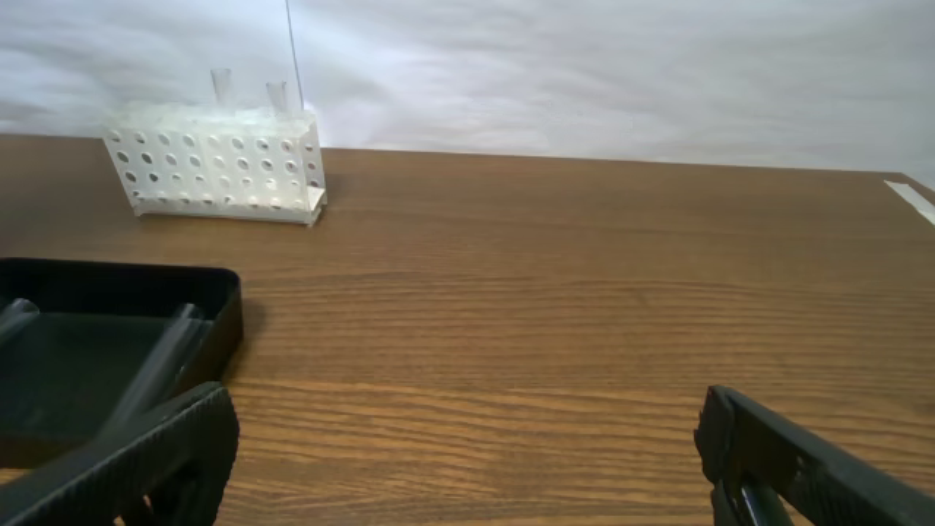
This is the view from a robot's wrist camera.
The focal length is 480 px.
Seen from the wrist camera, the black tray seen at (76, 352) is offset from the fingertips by 27 cm left.
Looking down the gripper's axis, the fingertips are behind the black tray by 14 cm.
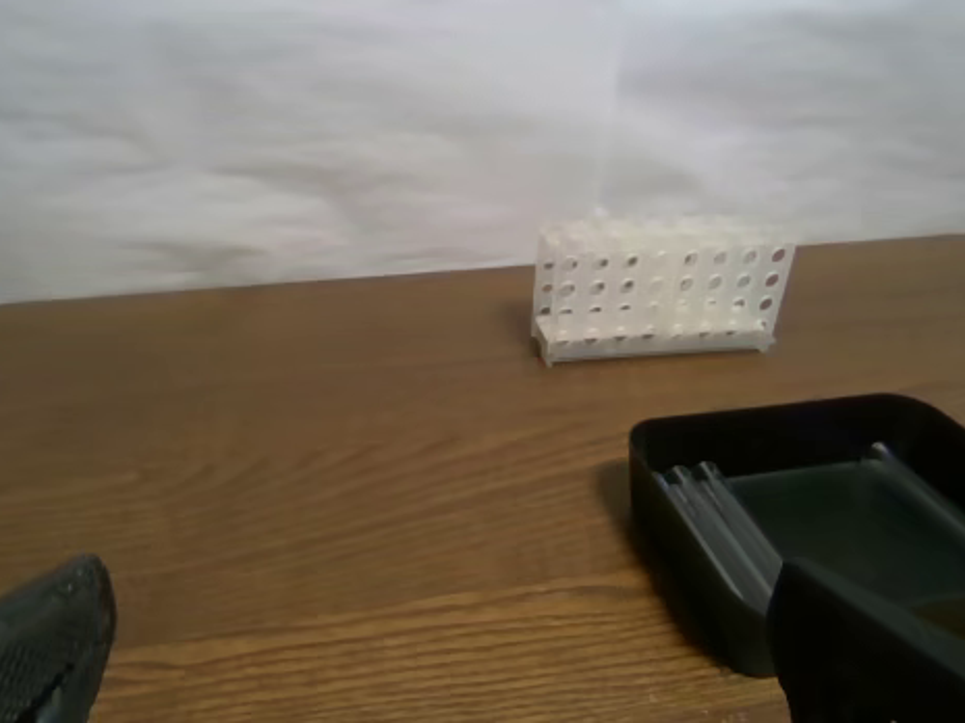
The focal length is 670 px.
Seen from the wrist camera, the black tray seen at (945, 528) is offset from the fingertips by 26 cm right.
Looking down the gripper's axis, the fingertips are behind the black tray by 20 cm.
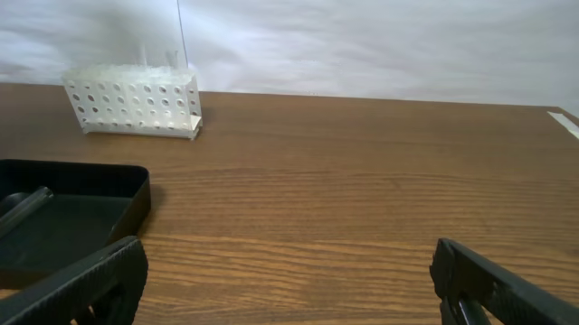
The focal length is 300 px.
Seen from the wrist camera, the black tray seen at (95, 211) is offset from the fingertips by 22 cm left.
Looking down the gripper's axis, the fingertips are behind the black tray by 16 cm.
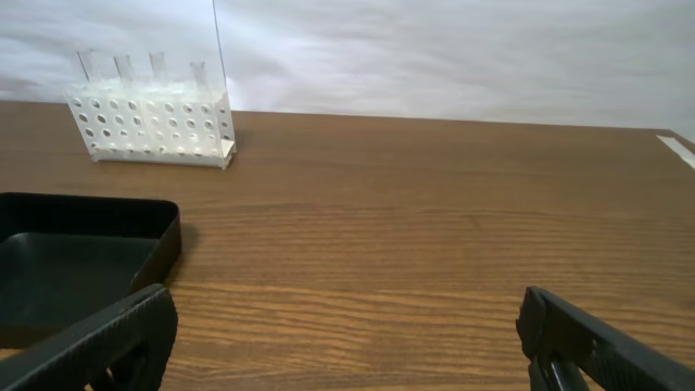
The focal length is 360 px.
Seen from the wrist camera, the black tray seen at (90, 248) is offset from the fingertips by 25 cm left.
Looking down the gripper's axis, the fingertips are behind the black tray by 16 cm.
